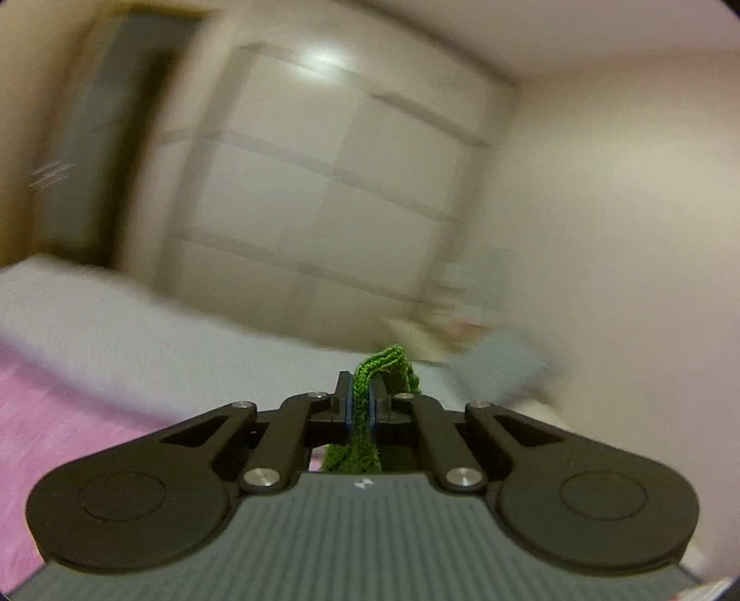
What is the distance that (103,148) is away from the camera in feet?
5.568

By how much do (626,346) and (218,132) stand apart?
2.303m

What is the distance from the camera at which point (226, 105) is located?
1.695 m

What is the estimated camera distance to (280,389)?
1.010 m

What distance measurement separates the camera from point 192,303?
2002mm

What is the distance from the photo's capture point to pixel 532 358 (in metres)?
1.283

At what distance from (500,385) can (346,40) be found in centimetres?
213.3

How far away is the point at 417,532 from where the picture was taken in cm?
4.6

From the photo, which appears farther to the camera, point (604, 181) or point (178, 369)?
point (604, 181)

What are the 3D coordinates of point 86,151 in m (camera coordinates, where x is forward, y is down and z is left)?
(1.656, -1.013, 1.922)

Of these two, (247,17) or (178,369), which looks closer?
(178,369)

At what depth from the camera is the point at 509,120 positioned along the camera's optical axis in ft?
6.734

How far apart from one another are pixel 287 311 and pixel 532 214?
1613mm

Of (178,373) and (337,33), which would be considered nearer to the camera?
(178,373)

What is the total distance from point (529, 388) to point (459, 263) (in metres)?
1.139

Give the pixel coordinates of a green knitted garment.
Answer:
[360, 401]

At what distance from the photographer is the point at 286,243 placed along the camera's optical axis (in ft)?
6.810

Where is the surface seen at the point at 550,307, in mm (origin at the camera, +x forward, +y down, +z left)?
(1454, 48, -881)
